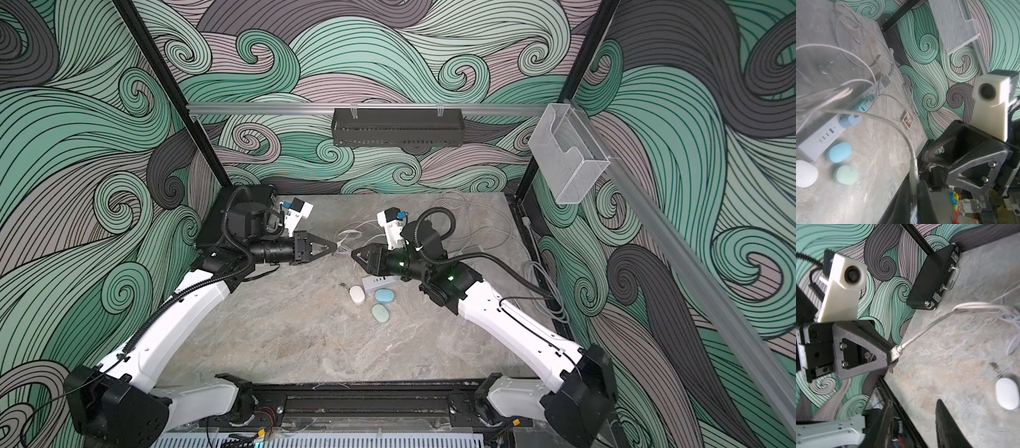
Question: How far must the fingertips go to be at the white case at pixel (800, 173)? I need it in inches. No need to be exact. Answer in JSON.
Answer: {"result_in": 11}

